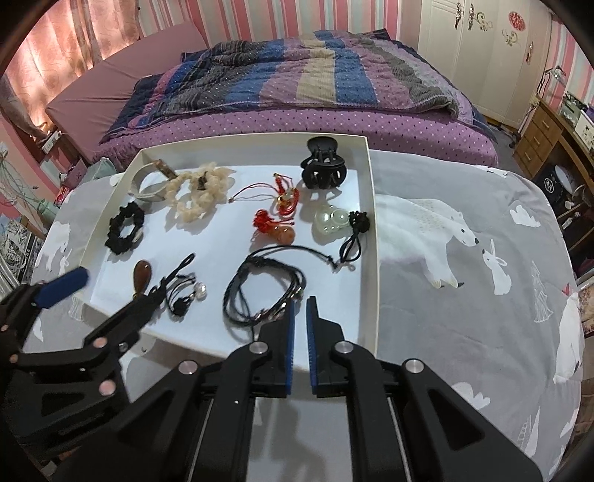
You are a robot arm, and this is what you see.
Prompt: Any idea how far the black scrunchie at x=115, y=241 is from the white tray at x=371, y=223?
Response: about 28.6 cm

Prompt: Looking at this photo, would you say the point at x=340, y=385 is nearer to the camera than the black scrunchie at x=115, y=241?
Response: yes

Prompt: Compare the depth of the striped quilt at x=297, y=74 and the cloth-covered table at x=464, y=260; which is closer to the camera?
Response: the cloth-covered table

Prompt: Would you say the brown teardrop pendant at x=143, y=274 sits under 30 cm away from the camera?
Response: yes

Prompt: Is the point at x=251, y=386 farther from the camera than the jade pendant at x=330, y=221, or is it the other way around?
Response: the jade pendant at x=330, y=221

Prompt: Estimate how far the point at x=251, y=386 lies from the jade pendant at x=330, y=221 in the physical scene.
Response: about 17.1 cm

